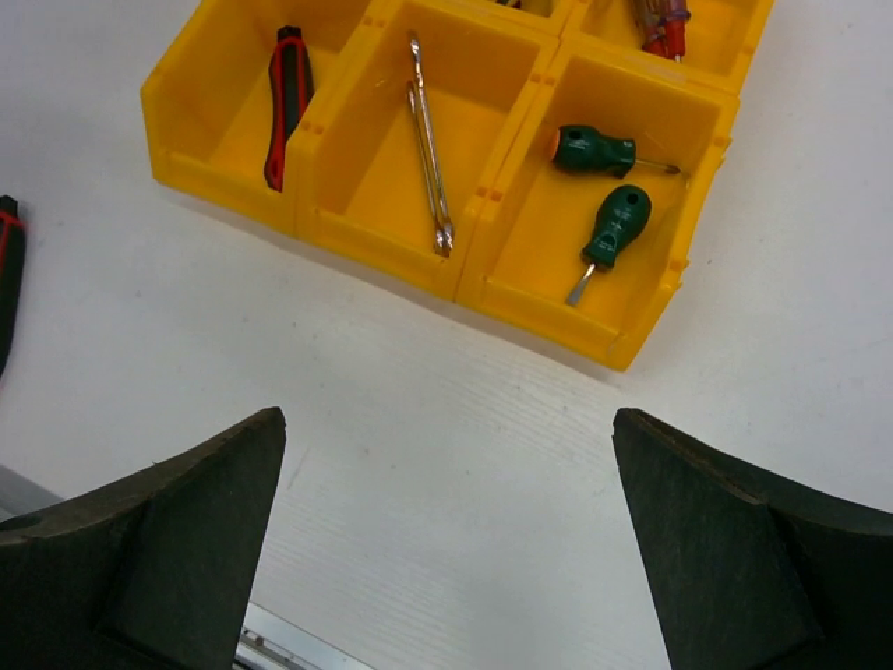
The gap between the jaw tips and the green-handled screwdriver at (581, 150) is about 0.296m.
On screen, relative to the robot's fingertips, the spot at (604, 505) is lower.
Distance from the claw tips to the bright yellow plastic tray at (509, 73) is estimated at 0.319m.
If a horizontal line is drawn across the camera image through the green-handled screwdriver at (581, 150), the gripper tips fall below it.
